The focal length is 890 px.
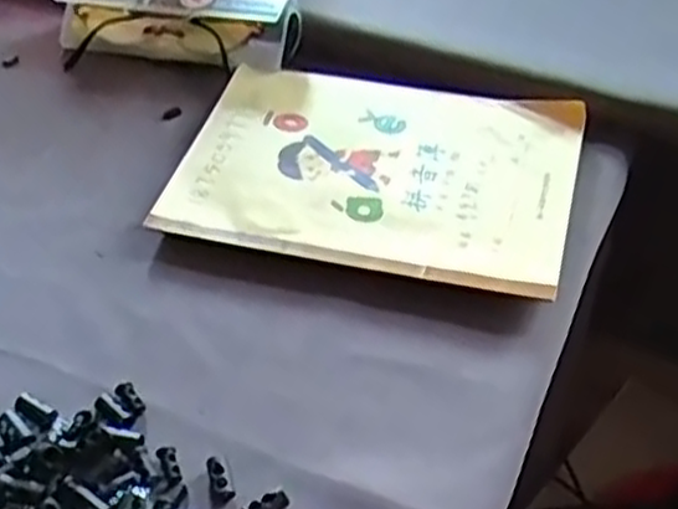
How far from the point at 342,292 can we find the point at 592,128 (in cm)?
19.1

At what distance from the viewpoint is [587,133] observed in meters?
0.51

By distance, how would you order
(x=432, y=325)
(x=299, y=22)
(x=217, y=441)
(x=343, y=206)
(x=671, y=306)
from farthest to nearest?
(x=671, y=306) → (x=299, y=22) → (x=343, y=206) → (x=432, y=325) → (x=217, y=441)

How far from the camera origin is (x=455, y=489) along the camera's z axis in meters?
0.36

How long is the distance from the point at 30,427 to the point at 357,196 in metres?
0.20

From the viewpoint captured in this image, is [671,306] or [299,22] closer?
[299,22]

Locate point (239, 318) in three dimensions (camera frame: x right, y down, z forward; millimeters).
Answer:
(-48, 31, 429)

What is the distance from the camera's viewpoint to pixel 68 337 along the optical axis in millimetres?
423

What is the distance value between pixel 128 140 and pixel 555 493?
47.7cm

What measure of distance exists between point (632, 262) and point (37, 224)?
0.39 meters

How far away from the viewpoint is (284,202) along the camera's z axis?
469 millimetres

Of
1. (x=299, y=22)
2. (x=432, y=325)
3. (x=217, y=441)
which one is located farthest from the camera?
(x=299, y=22)

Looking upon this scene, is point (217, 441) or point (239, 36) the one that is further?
point (239, 36)

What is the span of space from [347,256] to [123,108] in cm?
19.9

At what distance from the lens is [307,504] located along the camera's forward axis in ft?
1.17

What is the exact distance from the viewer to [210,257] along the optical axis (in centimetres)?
45.3

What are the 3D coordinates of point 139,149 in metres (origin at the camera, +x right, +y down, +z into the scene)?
(-0.114, -0.060, 0.516)

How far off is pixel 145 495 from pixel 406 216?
192 millimetres

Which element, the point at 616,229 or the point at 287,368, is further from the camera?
the point at 616,229

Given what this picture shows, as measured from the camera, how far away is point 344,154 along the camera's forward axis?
0.49 metres

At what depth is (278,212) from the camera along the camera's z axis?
464 millimetres

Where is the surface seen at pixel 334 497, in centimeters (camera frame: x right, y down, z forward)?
(-0.2, 10.0, 36.0)

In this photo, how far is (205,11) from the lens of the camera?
21.79 inches
